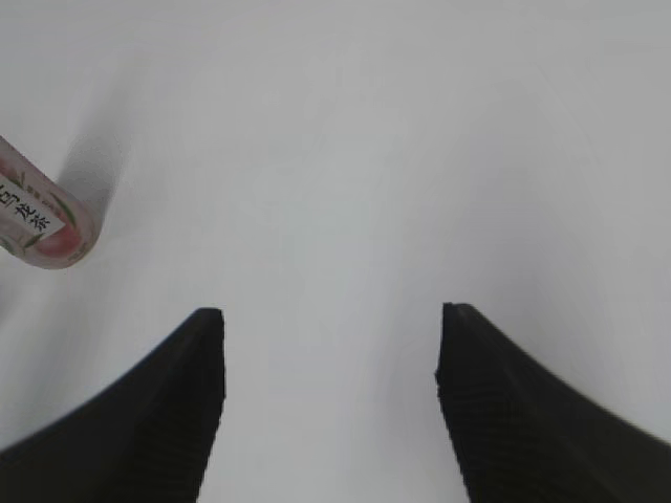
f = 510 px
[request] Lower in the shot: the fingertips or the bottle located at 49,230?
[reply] the fingertips
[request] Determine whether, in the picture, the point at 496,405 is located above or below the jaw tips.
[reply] below
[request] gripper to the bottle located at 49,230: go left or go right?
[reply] left
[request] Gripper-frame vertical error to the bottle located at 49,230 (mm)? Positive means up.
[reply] -95
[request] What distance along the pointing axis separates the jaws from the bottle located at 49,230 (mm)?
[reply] 282
